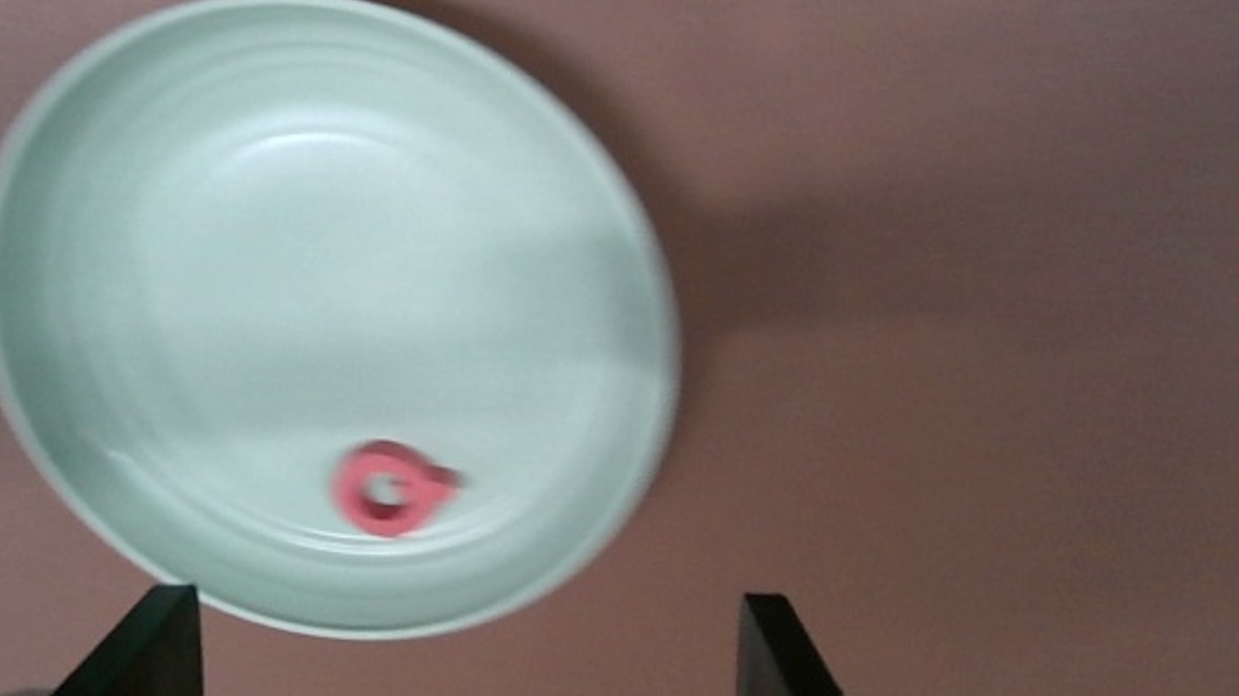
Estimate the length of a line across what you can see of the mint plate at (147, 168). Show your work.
Real size ≈ 19.9 cm
Opposite edges: (1, 146), (648, 482)
Size in the image = √((648 − 1)² + (482 − 146)²) = 729 px
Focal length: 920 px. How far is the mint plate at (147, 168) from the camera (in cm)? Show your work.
Depth = focal length × real size ÷ size in the image = 920 × 19.9 ÷ 729 = 25.1 cm
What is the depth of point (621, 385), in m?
0.264
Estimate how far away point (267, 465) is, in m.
0.300
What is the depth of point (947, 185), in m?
0.250
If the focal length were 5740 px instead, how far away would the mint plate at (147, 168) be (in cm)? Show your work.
Depth = focal length × real size ÷ size in the image = 5740 × 19.9 ÷ 729 = 156.7 cm
